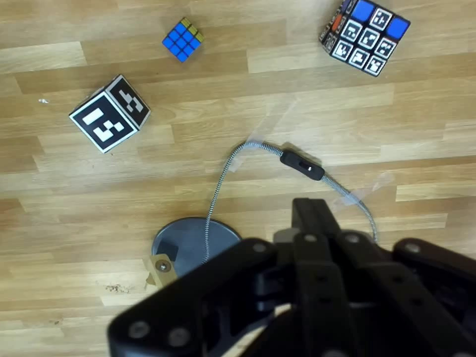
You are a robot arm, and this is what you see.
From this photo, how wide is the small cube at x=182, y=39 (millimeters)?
35 mm
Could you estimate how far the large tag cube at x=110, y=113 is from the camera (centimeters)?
38.3 cm
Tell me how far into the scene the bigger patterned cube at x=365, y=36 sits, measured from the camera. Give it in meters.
0.340 m
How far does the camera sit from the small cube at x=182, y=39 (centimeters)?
36.5 cm
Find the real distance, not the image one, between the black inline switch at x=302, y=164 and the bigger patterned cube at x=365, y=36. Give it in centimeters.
17.3 cm
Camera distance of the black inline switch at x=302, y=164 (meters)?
0.464 m
